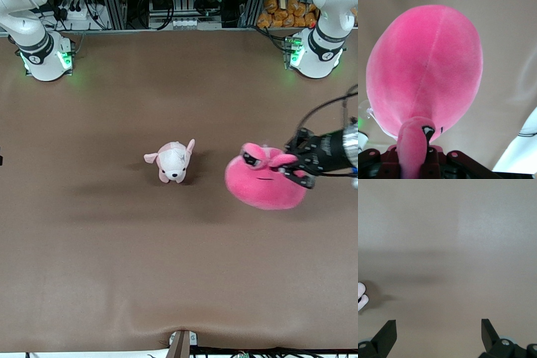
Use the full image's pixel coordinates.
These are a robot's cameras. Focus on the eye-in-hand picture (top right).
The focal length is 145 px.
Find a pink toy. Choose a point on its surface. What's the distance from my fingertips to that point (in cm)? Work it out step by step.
Where the fingertips would meet: at (417, 145), depth: about 16.4 cm
Pink toy: at (425, 70), depth: about 13.2 cm
Forward = object depth - fingertip depth = 13.2 - 16.4 = -3.2 cm
Right of the fingertips: about 0.9 cm
Down from the fingertips: about -8.0 cm
Distance = sqrt(forward^2 + right^2 + down^2) = sqrt((-3.2)^2 + 0.9^2 + (-8.0)^2) = 8.7 cm
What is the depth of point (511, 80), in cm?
53.3
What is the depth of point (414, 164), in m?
0.092
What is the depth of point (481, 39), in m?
0.428
